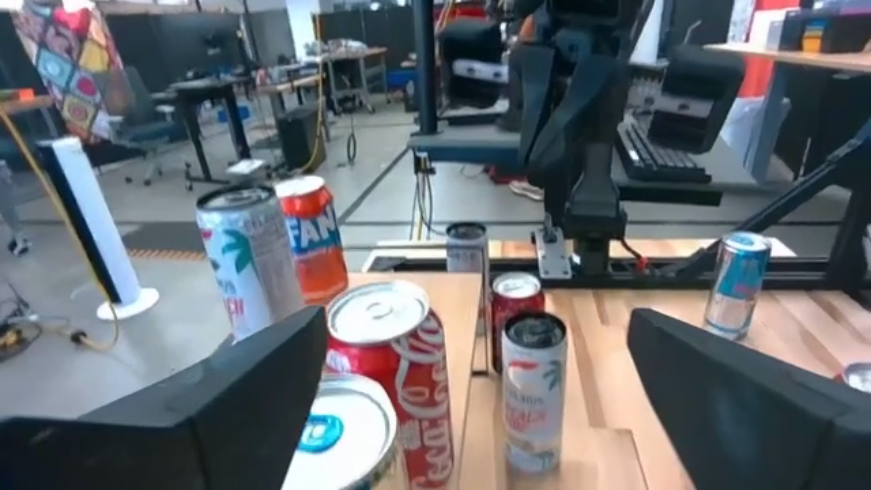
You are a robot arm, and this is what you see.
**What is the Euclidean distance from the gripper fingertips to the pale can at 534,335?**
0.282 metres, roughly.

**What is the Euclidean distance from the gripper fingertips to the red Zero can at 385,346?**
0.104 metres, roughly.

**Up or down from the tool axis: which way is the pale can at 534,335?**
The gripper should go down.

